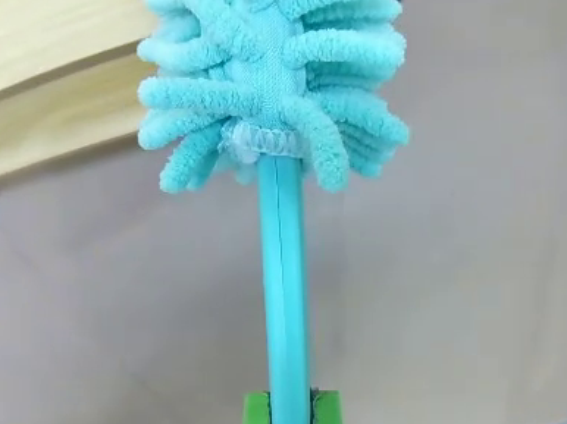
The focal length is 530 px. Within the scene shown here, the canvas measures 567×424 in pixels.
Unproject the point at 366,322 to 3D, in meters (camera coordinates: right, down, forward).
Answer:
(0.086, 0.113, 0.538)

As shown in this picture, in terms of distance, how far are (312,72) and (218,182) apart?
41.5cm

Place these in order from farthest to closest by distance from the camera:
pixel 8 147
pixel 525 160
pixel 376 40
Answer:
pixel 525 160
pixel 8 147
pixel 376 40

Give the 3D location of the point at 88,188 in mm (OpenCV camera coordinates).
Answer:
(-205, -28, 541)

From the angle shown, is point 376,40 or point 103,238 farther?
point 103,238

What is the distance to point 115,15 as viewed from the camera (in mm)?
194

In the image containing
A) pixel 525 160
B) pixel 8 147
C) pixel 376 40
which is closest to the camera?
pixel 376 40

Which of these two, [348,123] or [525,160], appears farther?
[525,160]

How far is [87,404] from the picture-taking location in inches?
21.52

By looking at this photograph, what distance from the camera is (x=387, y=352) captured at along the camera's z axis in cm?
53.9

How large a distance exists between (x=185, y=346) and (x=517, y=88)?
451mm

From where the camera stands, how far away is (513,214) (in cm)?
53.3

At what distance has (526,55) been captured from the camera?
52.8cm

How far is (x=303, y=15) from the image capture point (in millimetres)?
128

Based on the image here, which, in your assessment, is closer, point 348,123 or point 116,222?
point 348,123

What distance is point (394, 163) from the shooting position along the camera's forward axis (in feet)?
1.752

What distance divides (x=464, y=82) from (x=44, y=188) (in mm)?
461

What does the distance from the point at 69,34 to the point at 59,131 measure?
203mm

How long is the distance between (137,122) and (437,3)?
1.140 ft

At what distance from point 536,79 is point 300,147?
1.656 ft

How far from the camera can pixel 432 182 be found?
0.534 m

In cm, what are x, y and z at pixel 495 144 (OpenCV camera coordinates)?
(22.3, -7.5, 53.1)

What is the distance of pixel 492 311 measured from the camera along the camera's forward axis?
536 millimetres
